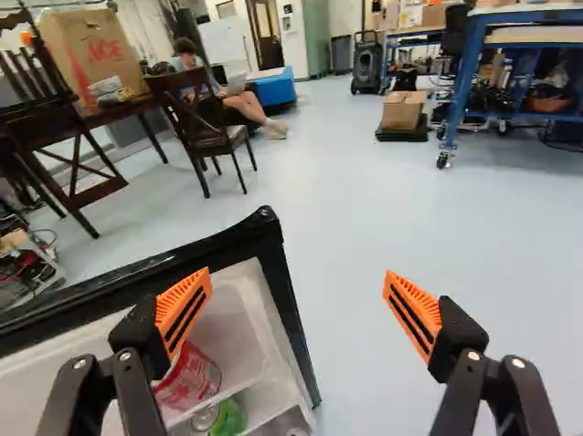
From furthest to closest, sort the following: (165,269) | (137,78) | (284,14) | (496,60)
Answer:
(284,14) → (496,60) → (137,78) → (165,269)

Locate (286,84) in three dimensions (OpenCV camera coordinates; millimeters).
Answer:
(-74, -2165, 3620)

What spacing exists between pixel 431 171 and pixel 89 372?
208.1 centimetres

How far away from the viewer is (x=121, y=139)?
310.2 centimetres

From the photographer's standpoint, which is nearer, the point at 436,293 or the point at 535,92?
the point at 436,293

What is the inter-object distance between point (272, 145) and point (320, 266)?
195.5 centimetres

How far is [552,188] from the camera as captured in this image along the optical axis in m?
1.348

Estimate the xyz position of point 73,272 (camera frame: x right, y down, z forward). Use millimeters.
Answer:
(-1391, 349, 1410)

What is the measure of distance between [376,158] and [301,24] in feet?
18.465

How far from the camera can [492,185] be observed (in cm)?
146.7

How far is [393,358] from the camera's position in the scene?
76.2cm

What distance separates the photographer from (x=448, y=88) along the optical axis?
2.549 metres

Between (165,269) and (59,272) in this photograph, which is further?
(59,272)

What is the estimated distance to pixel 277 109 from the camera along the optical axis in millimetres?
4124

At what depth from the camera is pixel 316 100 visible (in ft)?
14.159

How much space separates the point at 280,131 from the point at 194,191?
4.433 ft

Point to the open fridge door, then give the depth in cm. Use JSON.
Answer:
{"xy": [293, 318], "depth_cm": 30.8}

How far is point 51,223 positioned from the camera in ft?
6.547
